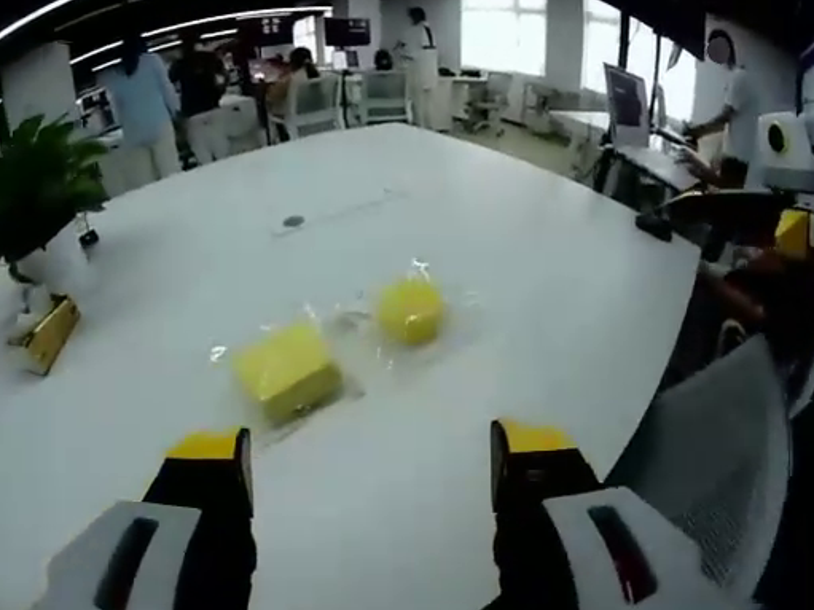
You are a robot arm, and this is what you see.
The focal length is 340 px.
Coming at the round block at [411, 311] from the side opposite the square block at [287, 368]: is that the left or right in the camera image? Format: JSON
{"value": "right"}

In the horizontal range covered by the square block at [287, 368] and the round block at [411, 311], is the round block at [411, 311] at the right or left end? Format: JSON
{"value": "right"}

